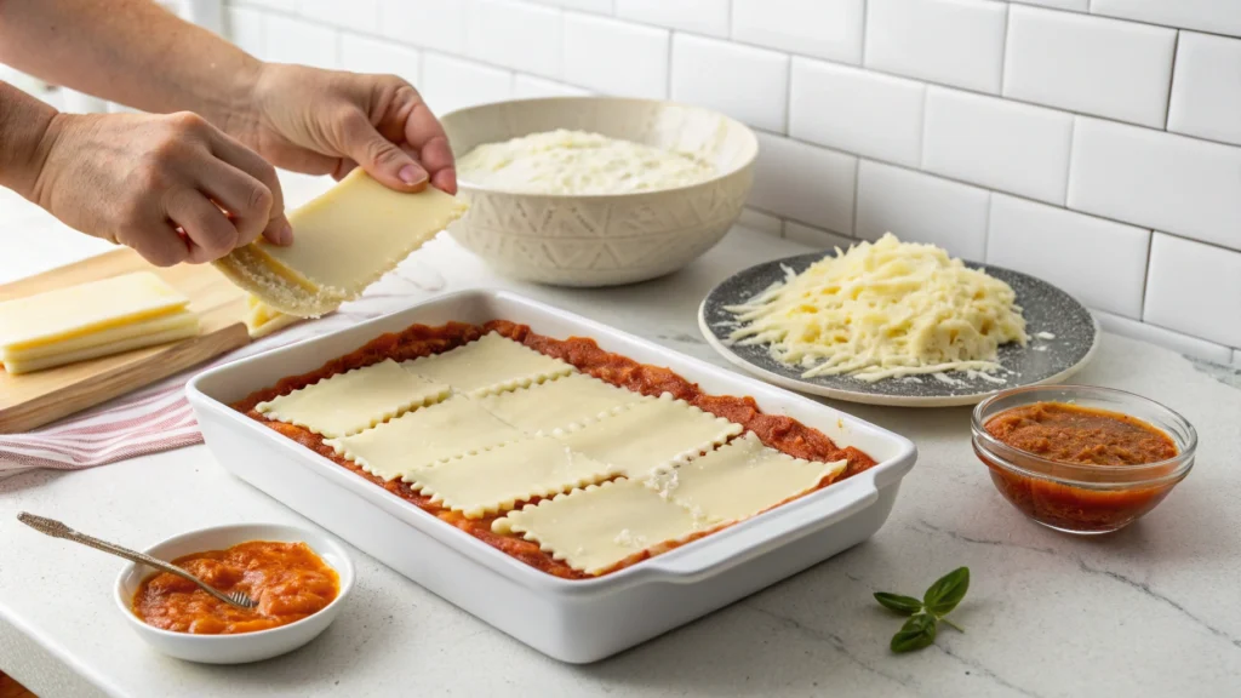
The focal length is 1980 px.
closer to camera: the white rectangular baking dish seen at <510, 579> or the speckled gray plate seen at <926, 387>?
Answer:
white rectangular baking dish
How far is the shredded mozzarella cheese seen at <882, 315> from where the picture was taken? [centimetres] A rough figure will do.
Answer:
130
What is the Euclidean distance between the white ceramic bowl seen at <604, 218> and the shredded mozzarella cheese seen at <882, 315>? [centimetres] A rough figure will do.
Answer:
22
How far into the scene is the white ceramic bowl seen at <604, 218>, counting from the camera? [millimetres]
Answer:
1398
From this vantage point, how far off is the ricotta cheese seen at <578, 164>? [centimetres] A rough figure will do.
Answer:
148
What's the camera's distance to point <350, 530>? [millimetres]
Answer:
1128
